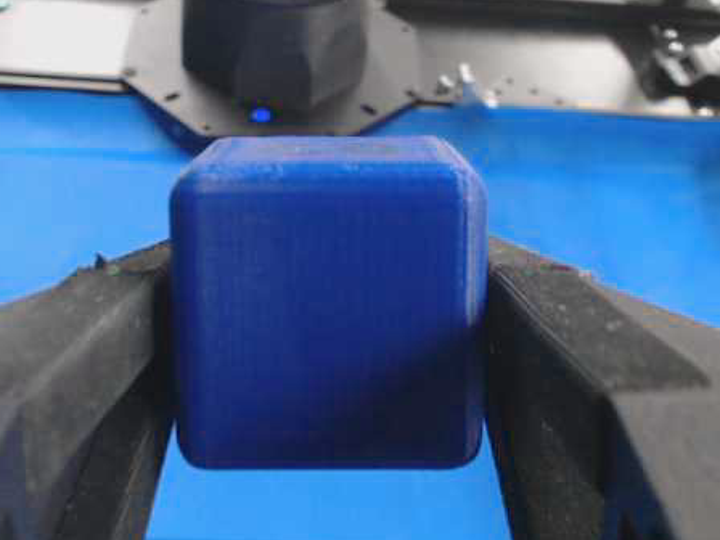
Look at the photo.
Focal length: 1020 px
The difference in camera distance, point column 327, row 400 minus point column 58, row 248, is -43 centimetres.
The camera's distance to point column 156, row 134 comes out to 64 centimetres.
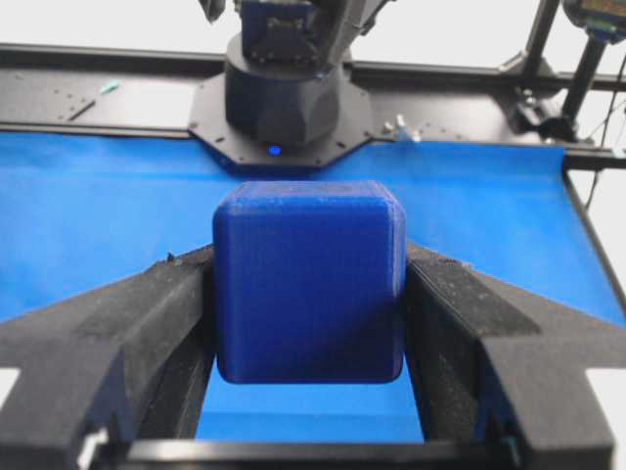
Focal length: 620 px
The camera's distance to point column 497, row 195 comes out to 64 centimetres.
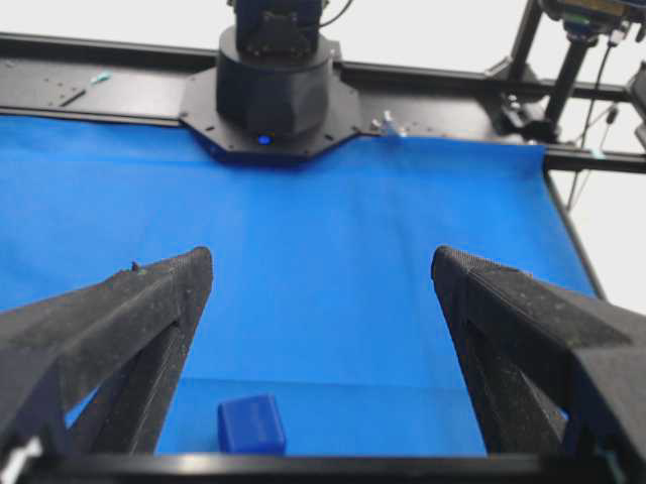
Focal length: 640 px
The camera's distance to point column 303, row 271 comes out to 57 centimetres.
